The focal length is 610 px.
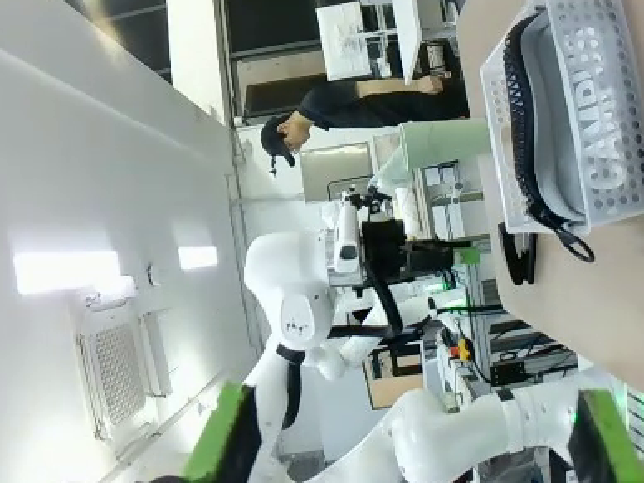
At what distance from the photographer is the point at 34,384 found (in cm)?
295.2

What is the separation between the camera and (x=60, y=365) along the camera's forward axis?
10.525ft

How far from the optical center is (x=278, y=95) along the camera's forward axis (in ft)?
19.183

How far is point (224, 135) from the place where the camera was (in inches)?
239.83

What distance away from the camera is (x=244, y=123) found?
597.2 centimetres

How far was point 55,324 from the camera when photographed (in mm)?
3236

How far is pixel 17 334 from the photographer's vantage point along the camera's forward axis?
2904mm
